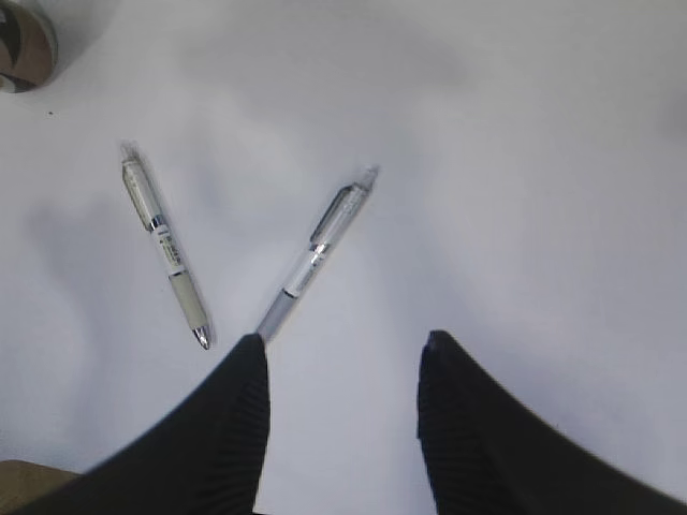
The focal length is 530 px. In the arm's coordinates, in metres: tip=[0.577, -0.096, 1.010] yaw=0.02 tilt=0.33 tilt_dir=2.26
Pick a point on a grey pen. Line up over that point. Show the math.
Grey pen: pixel (136, 181)
Spot straight below the gripper: (404, 218)
Offset right in the picture ≈ -0.179 m
Offset up in the picture ≈ 0.021 m
Picture right, in the arm's axes = (cos(yaw), sin(yaw)) = (cos(0.02), sin(0.02)) = (1.000, 0.020)
Picture up, in the arm's axes = (-sin(yaw), cos(yaw)) = (-0.020, 1.000)
Move = offset right × picture right + offset up × picture up = -0.179 × (1.000, 0.020) + 0.021 × (-0.020, 1.000) = (-0.179, 0.017) m
Target = tip + move = (0.577, -0.096) + (-0.179, 0.017) = (0.398, -0.079) m
Length of the move = √((-0.179)² + 0.017²) = 0.180 m
Lined up already (within 0.02 m)? 0.180 ≥ 0.02, so no
